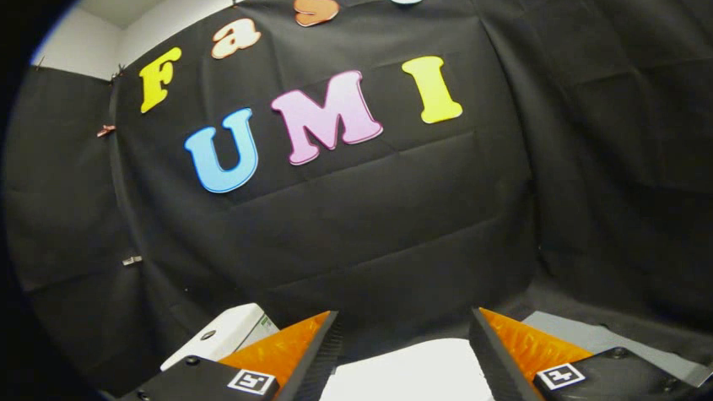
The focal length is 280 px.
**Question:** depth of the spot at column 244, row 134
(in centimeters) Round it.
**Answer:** The spot at column 244, row 134 sits about 103 centimeters away.

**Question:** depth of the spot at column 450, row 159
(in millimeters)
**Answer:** Its depth is about 1005 millimeters.

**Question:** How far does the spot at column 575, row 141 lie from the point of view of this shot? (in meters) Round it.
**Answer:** Estimated at 0.75 meters.

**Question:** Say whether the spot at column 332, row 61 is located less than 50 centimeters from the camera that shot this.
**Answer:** Nope

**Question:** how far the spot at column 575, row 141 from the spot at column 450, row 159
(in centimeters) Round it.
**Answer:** My estimate is 50 centimeters.

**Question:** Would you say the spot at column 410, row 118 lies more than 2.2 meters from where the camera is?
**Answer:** Nope

